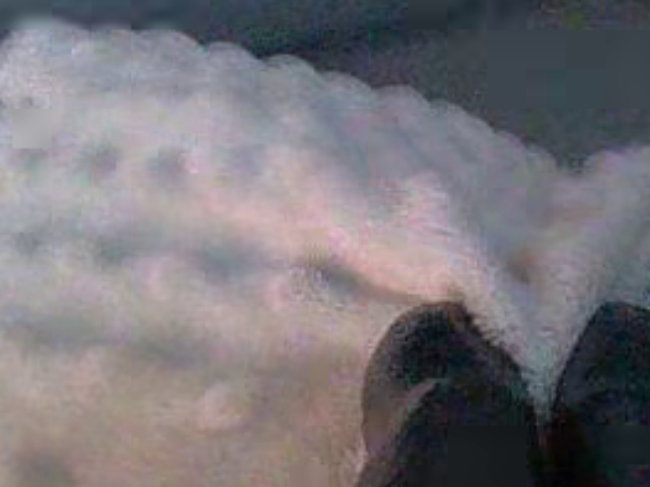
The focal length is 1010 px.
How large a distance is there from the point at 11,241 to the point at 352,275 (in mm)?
50

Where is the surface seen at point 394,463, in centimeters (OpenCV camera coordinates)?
(0.5, 1.6, 7.3)

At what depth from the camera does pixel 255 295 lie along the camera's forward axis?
0.385ft

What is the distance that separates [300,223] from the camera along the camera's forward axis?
0.408ft

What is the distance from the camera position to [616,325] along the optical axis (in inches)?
3.36

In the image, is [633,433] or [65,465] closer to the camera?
[633,433]

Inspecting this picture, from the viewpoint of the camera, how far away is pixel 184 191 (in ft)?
0.44

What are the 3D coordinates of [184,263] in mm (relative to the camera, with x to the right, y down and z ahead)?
(-16, 3, 123)

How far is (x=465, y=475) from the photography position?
0.07 m

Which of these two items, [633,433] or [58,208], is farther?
[58,208]

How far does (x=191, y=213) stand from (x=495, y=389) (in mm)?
60

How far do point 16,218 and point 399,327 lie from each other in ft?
0.22

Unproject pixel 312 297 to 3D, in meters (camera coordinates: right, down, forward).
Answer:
(-0.001, 0.006, 0.115)

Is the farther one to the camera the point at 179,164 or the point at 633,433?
the point at 179,164

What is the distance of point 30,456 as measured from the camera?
0.11 m

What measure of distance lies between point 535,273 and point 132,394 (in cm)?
4.6

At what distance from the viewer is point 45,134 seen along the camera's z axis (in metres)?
0.15

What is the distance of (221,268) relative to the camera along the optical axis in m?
0.12

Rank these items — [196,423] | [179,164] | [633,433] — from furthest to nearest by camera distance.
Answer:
[179,164] > [196,423] > [633,433]

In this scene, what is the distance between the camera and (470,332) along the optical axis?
0.306ft

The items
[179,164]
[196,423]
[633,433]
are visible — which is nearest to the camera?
[633,433]

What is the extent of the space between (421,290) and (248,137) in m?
0.04
